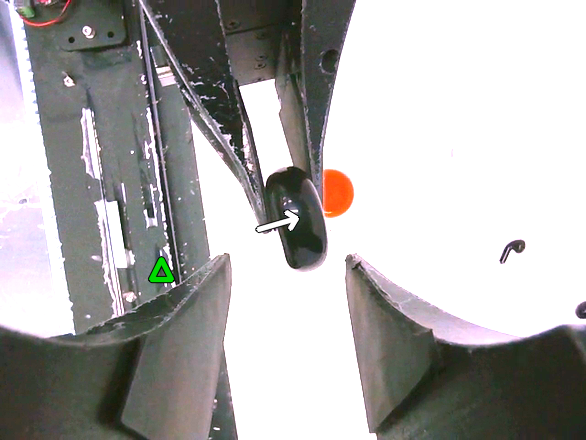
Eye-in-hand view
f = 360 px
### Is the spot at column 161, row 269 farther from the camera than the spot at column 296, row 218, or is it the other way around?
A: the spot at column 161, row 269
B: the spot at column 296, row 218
A

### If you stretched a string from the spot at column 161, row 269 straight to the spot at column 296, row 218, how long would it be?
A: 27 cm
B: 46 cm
A

